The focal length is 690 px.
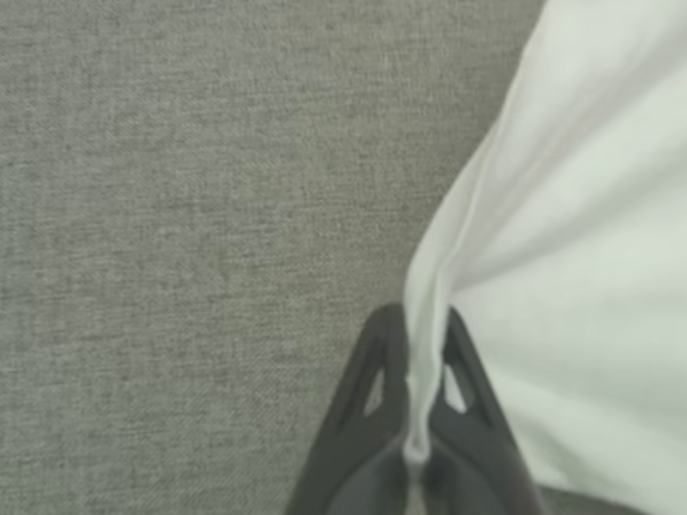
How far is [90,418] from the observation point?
145 mm

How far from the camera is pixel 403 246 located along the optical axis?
6.09 inches

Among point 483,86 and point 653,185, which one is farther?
point 483,86

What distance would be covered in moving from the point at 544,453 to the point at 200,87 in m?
0.115

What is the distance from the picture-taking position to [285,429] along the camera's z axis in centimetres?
14.3

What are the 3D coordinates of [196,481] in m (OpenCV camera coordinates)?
(-0.030, 0.046, 0.140)

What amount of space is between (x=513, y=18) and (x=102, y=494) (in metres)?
0.147

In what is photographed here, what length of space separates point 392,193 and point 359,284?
2.3cm

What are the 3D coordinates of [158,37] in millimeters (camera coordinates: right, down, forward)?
(-46, -55, 176)

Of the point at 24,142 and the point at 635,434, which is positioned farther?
the point at 24,142

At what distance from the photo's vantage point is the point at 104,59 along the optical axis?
6.85 inches

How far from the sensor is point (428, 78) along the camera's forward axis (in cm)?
17.0

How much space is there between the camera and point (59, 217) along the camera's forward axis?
15.9 centimetres

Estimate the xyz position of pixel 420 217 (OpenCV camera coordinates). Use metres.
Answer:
(0.018, -0.009, 0.157)

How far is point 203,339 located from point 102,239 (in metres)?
0.033

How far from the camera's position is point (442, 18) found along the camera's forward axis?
17.6 centimetres

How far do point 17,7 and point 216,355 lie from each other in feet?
0.349

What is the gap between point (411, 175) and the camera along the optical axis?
0.527ft

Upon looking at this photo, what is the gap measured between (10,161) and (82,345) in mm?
49

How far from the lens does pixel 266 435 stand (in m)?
0.143

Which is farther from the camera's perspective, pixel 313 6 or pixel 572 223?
pixel 313 6
